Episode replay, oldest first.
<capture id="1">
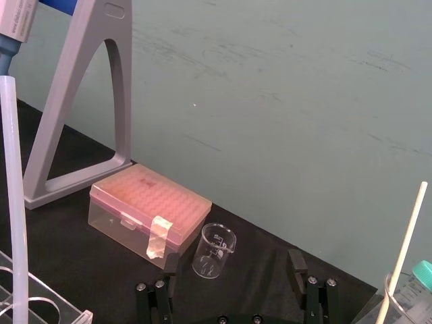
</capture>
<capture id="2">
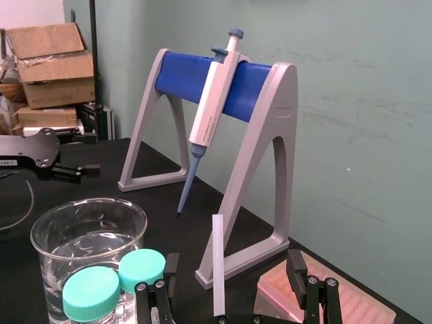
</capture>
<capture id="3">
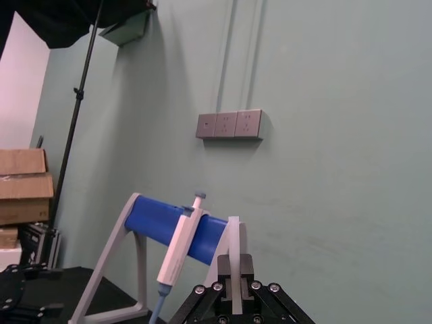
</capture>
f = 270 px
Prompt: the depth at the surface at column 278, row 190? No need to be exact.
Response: Looks like 77 cm.

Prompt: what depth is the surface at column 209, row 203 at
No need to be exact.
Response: The depth is 92 cm.

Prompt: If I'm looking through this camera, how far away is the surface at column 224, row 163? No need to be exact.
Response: Roughly 90 cm from the viewpoint.

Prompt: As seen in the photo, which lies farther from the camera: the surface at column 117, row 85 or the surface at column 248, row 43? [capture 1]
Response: the surface at column 248, row 43

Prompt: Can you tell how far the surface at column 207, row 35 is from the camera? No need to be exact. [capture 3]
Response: About 107 cm.

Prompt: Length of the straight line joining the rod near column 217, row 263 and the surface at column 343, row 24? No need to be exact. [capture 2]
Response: About 63 cm, straight-line.

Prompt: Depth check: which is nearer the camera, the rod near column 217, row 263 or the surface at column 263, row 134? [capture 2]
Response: Going with the rod near column 217, row 263.

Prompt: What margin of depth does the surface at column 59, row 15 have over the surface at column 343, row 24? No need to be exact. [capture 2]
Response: It's 161 cm deeper.

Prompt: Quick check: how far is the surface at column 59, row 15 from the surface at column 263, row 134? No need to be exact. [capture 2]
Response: Around 265 cm.

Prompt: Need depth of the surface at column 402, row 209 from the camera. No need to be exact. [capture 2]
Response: The camera is 55 cm from the surface at column 402, row 209.

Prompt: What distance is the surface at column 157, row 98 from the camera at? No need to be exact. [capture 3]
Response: It's 121 cm away.

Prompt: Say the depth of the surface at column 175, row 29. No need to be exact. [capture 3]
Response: I'd estimate 120 cm.

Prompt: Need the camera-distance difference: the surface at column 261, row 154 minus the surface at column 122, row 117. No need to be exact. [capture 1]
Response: Estimated 29 cm.

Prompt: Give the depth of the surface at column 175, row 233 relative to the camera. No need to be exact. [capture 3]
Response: Depth: 40 cm.

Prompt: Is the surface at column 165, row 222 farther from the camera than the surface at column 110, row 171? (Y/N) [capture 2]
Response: N

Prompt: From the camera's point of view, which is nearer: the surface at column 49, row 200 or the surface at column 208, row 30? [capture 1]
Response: The surface at column 49, row 200 is nearer the lens.

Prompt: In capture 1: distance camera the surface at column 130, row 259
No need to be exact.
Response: 28 cm.

